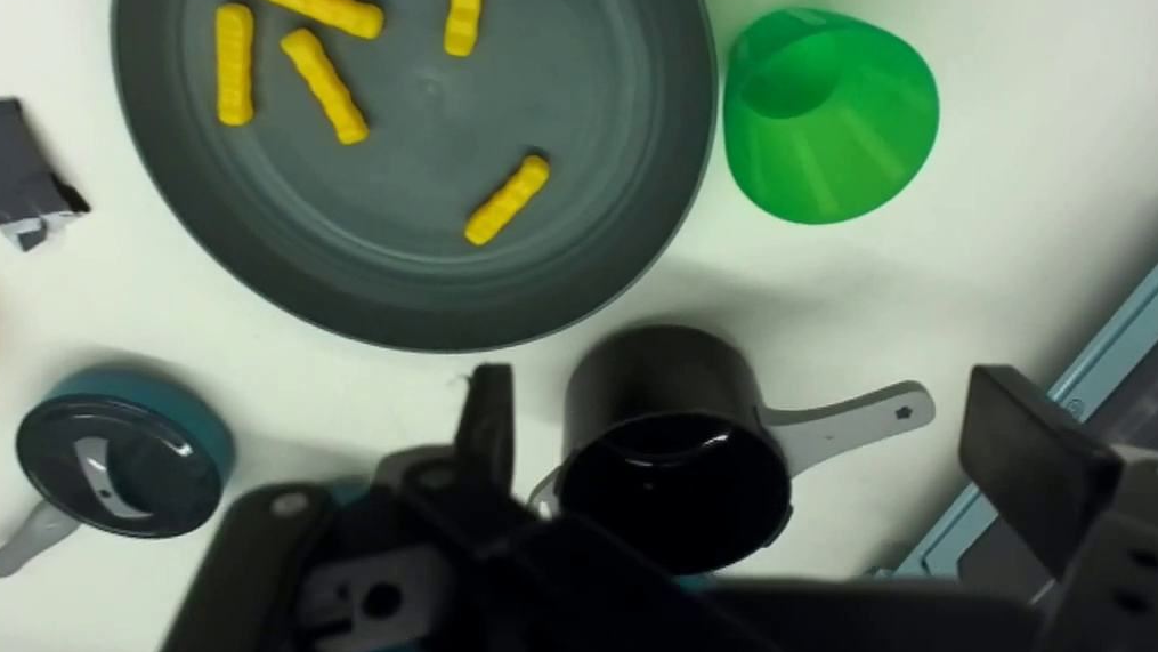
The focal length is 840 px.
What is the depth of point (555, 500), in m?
0.417
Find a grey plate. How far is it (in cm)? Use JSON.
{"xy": [571, 78], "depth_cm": 37.5}
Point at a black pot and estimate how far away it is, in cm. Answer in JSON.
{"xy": [662, 409], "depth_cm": 37.5}
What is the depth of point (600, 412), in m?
0.396
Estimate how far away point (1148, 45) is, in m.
0.363
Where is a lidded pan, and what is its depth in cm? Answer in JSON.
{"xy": [127, 455], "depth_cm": 46.5}
